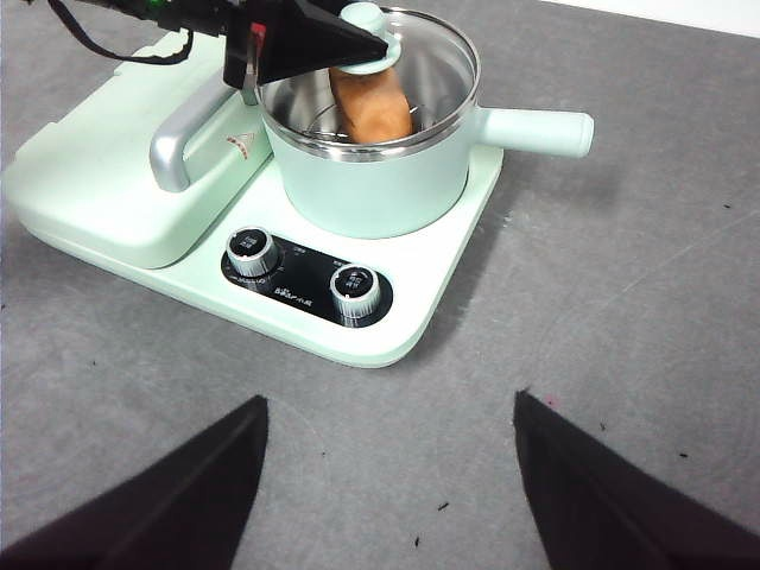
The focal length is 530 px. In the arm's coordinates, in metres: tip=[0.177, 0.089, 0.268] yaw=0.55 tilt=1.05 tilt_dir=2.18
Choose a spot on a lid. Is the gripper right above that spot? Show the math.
Lid: at (434, 49)
Going straight down, the gripper lands: below the picture
Error right in the picture ≈ 0.022 m
Error up in the picture ≈ 0.341 m
Picture right, in the arm's axes = (cos(yaw), sin(yaw)) = (cos(0.55), sin(0.55)) = (0.853, 0.523)
Picture up, in the arm's axes = (-sin(yaw), cos(yaw)) = (-0.523, 0.853)
Move = error right × picture right + error up × picture up = 0.022 × (0.853, 0.523) + 0.341 × (-0.523, 0.853) = (-0.160, 0.302) m
New position = tip + move = (0.177, 0.089) + (-0.160, 0.302) = (0.017, 0.391) m
Length of the move = √((-0.160)² + 0.302²) = 0.342 m
Lined up (within 0.02 m)? 0.342 ≥ 0.02, so no
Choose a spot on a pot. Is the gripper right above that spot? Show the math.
Pot: at (369, 178)
Going straight down, the gripper lands: below the picture
Error right in the picture ≈ -0.027 m
Error up in the picture ≈ 0.223 m
Picture right, in the arm's axes = (cos(yaw), sin(yaw)) = (cos(0.55), sin(0.55)) = (0.853, 0.523)
Picture up, in the arm's axes = (-sin(yaw), cos(yaw)) = (-0.523, 0.853)
Move = error right × picture right + error up × picture up = -0.027 × (0.853, 0.523) + 0.223 × (-0.523, 0.853) = (-0.140, 0.176) m
New position = tip + move = (0.177, 0.089) + (-0.140, 0.176) = (0.037, 0.265) m
Length of the move = √((-0.140)² + 0.176²) = 0.225 m
Lined up (within 0.02 m)? 0.225 ≥ 0.02, so no
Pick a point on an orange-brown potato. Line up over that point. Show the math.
Orange-brown potato: at (369, 107)
Going straight down, the gripper lands: below the picture
Error right in the picture ≈ -0.026 m
Error up in the picture ≈ 0.279 m
Picture right, in the arm's axes = (cos(yaw), sin(yaw)) = (cos(0.55), sin(0.55)) = (0.853, 0.523)
Picture up, in the arm's axes = (-sin(yaw), cos(yaw)) = (-0.523, 0.853)
Move = error right × picture right + error up × picture up = -0.026 × (0.853, 0.523) + 0.279 × (-0.523, 0.853) = (-0.168, 0.224) m
New position = tip + move = (0.177, 0.089) + (-0.168, 0.224) = (0.009, 0.313) m
Length of the move = √((-0.168)² + 0.224²) = 0.280 m
Already lined up (within 0.02 m)? 0.280 ≥ 0.02, so no
